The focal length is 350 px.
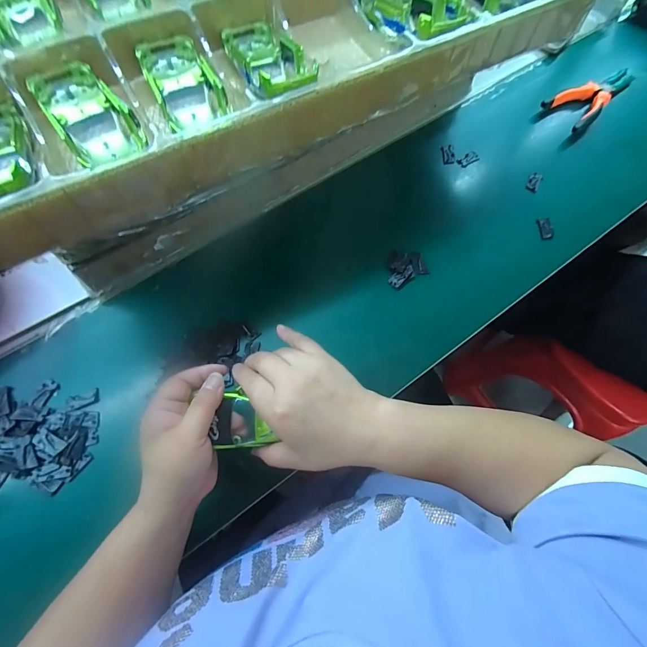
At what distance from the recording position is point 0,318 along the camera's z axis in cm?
41.3

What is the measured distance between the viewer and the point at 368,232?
0.55 m

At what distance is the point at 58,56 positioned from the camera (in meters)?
0.30

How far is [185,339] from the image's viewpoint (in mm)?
420

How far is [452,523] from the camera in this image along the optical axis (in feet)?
0.80

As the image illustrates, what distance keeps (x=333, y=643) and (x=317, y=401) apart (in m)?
0.15

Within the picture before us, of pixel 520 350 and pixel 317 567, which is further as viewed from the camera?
pixel 520 350

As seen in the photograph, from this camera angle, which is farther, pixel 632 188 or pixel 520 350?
pixel 520 350

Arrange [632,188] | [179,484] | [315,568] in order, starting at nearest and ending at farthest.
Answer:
[315,568], [179,484], [632,188]

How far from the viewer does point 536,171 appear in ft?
1.73

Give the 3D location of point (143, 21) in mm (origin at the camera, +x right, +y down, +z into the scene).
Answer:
(-161, -269, 310)

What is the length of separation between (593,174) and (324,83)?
49.1cm

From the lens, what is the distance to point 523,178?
0.53 m

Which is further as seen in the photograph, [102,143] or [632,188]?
[632,188]

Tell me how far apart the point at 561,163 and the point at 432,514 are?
57.9cm

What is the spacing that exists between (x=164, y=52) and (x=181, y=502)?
16.04 inches

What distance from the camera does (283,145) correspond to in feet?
1.02

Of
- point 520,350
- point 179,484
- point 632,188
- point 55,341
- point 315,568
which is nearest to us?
point 315,568

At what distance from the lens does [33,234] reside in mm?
255

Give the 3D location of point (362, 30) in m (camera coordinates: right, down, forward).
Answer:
(0.044, -0.330, 0.393)

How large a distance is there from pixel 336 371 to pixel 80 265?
30.5cm

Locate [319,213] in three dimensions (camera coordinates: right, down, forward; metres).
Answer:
(-0.006, -0.161, 0.509)

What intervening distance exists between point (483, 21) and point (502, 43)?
1.42 inches
